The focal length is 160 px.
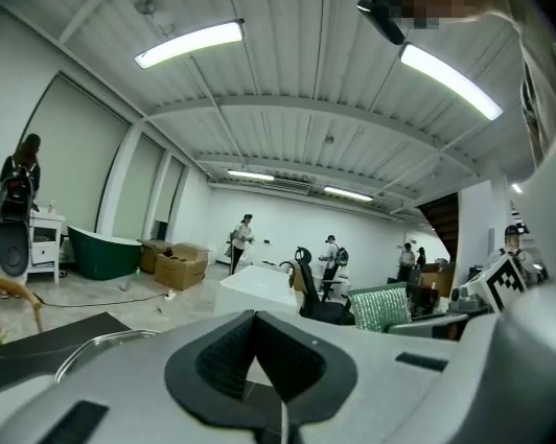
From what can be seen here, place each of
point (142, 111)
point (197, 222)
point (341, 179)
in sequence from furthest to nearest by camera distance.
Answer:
point (197, 222) > point (341, 179) > point (142, 111)

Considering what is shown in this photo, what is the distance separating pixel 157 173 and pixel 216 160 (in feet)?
4.904

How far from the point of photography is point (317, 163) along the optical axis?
11.646ft

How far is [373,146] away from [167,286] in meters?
4.204

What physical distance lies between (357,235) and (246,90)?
476.2 centimetres

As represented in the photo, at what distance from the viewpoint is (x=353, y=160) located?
3103 millimetres

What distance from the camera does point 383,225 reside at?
15.971 feet

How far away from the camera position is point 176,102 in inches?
76.65

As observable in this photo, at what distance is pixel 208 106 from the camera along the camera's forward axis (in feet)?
6.194

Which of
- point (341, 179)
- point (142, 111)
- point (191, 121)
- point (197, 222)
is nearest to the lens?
point (142, 111)

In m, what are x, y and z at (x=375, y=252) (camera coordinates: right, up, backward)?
(3.176, -0.921, -4.718)

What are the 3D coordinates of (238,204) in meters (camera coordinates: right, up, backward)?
(-1.286, 0.604, -5.081)

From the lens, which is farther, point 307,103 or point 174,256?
point 174,256

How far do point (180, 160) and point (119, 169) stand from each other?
1.751 meters

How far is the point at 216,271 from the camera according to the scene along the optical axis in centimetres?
382.2

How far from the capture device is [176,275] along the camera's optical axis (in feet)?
6.695

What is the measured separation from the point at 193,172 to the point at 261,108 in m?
3.094

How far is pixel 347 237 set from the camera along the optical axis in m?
4.834

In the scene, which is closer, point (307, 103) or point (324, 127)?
point (307, 103)

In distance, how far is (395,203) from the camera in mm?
4207

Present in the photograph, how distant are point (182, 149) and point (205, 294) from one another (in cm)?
328.2

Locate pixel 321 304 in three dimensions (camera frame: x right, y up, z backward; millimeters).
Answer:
(546, -983, -1743)

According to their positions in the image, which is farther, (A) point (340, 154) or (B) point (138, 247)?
(A) point (340, 154)
